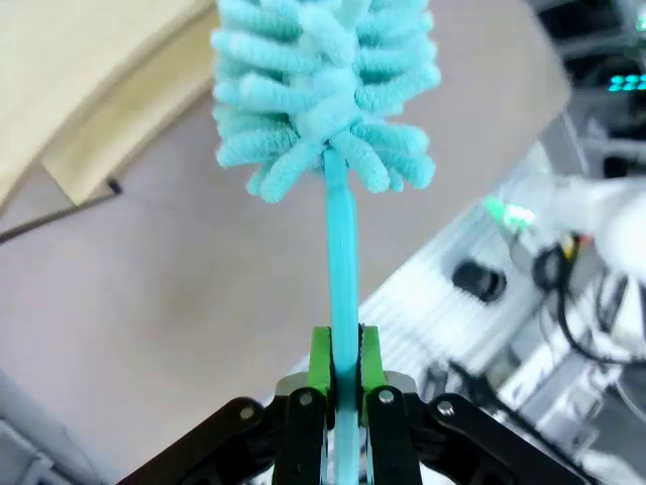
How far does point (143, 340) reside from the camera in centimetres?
50.4

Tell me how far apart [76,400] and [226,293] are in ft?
1.14

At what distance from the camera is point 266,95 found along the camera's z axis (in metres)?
0.11

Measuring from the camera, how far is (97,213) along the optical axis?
443mm

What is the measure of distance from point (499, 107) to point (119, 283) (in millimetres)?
686

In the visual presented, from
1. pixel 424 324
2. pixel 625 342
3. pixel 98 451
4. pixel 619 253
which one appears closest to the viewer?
pixel 619 253

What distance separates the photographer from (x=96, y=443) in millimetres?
521

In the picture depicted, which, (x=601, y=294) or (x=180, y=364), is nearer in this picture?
(x=180, y=364)

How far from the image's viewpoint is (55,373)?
18.58 inches

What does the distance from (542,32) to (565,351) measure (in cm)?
81.3

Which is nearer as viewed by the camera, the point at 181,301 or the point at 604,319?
the point at 181,301

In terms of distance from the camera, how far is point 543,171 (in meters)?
0.76

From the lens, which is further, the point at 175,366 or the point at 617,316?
the point at 617,316

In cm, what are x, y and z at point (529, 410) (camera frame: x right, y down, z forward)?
(58.0, 45.9, 85.1)

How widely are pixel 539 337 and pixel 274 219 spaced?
785 millimetres

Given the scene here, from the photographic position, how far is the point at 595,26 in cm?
133.1

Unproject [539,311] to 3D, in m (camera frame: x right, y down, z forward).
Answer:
(0.606, 0.179, 0.897)

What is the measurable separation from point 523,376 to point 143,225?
91.9 cm

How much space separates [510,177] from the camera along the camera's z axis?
2.519 ft

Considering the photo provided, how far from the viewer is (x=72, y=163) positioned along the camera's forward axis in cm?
28.3

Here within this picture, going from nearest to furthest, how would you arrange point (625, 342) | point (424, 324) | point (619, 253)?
1. point (619, 253)
2. point (424, 324)
3. point (625, 342)

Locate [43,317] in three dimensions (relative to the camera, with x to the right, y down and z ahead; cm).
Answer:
(-43.9, 10.9, 44.9)

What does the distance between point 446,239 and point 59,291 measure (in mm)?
740
